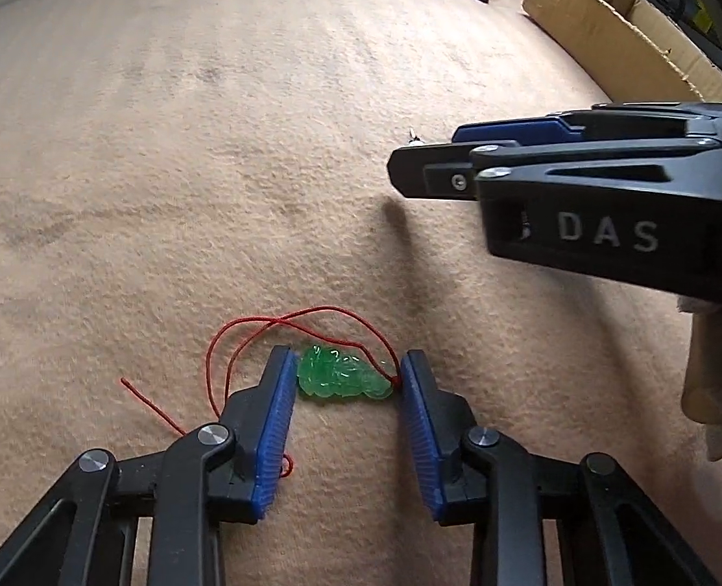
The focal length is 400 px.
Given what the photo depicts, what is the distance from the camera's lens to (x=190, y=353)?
0.388ft

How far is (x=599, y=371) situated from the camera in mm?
140

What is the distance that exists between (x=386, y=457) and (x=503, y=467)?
0.05 metres

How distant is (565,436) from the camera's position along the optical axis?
0.415 ft

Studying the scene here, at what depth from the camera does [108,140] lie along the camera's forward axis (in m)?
0.14

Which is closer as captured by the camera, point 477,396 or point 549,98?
point 477,396

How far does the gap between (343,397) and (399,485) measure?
33 millimetres

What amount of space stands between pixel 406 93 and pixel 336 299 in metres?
0.12

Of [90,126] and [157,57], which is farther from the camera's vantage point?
[157,57]

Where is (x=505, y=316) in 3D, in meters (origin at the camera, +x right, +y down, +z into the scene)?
(0.054, 0.009, 0.142)

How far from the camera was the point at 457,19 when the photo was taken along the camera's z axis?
242 mm

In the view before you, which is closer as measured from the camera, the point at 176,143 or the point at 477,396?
the point at 477,396

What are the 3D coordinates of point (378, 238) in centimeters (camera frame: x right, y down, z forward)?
(0.7, -2.0, 14.6)

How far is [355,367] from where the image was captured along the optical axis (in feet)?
0.41

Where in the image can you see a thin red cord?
[276, 319]

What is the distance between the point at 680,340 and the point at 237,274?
0.21m

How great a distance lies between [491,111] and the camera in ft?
0.63

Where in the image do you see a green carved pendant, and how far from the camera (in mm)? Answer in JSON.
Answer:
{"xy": [340, 383], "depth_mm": 123}

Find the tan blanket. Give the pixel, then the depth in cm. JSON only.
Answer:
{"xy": [148, 174], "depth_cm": 14.1}

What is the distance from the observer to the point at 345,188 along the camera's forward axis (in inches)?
6.04
